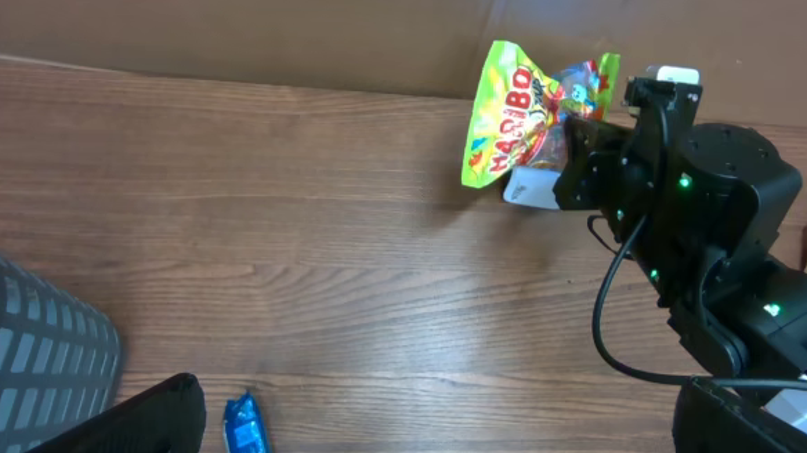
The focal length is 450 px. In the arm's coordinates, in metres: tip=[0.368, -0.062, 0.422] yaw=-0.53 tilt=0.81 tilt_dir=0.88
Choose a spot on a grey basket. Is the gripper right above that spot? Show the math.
Grey basket: pixel (55, 348)
Going straight down, the gripper lands at: (368, 400)
Gap right in the image ≈ -0.239 m
Gap up in the image ≈ 0.033 m
Image right, in the arm's axes = (cos(yaw), sin(yaw)) = (cos(-0.53), sin(-0.53)) = (0.863, -0.506)
Image up, in the arm's axes = (-sin(yaw), cos(yaw)) = (0.506, 0.863)
Move = gap right × image right + gap up × image up = -0.239 × (0.863, -0.506) + 0.033 × (0.506, 0.863) = (-0.190, 0.149) m
New position = tip + move = (0.368, -0.062) + (-0.190, 0.149) = (0.178, 0.087) m
Distance to move = √((-0.190)² + 0.149²) = 0.241 m
Lined up (within 0.02 m)? 0.241 ≥ 0.02, so no
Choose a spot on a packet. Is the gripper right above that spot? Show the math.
Packet: pixel (525, 102)
Going straight down, the gripper lands at: (368, 400)
Gap right in the image ≈ 0.134 m
Gap up in the image ≈ 0.286 m
Image right, in the arm's axes = (cos(yaw), sin(yaw)) = (cos(-0.53), sin(-0.53)) = (0.863, -0.506)
Image up, in the arm's axes = (-sin(yaw), cos(yaw)) = (0.506, 0.863)
Move = gap right × image right + gap up × image up = 0.134 × (0.863, -0.506) + 0.286 × (0.506, 0.863) = (0.260, 0.179) m
New position = tip + move = (0.368, -0.062) + (0.260, 0.179) = (0.628, 0.117) m
Distance to move = √(0.260² + 0.179²) = 0.316 m
Lined up (within 0.02 m)? 0.316 ≥ 0.02, so no
